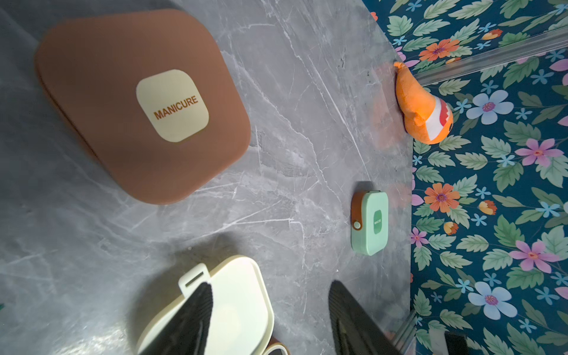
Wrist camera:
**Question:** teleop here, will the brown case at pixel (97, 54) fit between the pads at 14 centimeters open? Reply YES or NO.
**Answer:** YES.

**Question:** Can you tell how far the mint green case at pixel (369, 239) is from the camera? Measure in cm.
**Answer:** 35.0

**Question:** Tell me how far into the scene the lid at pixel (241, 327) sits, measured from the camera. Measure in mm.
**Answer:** 192

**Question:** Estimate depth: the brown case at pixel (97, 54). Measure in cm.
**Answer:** 10.7

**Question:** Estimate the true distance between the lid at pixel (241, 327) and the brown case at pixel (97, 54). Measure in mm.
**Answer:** 225

